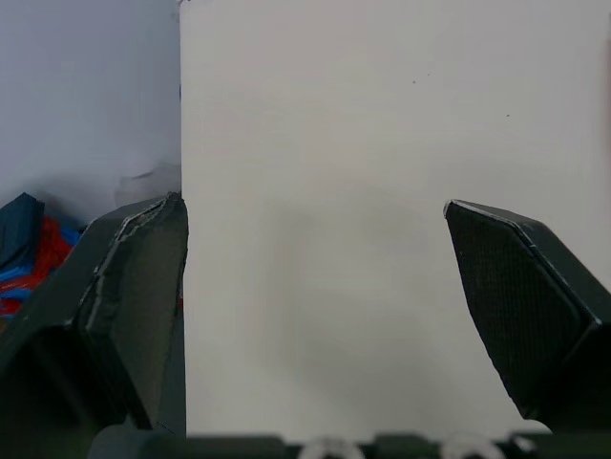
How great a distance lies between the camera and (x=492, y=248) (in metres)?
0.08

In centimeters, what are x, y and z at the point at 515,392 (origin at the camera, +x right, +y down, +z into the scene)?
(4.0, 3.1, 7.1)

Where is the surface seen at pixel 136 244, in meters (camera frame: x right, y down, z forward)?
(-0.029, 0.003, 0.064)

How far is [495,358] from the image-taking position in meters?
0.08

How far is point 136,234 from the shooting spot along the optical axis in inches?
2.61

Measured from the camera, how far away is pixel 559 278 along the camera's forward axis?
61 mm

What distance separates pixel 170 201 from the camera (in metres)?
0.09

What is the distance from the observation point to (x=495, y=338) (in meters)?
0.08

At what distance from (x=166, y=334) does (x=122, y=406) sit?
0.051 feet

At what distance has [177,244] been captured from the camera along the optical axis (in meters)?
0.09

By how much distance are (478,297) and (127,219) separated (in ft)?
0.25

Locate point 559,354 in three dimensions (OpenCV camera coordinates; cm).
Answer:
(4.1, 2.0, 6.0)

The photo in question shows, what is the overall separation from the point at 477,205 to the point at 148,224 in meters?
0.08

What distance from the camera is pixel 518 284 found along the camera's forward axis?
2.71 inches

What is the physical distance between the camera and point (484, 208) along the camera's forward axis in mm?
88

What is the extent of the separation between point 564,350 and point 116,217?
0.270 ft
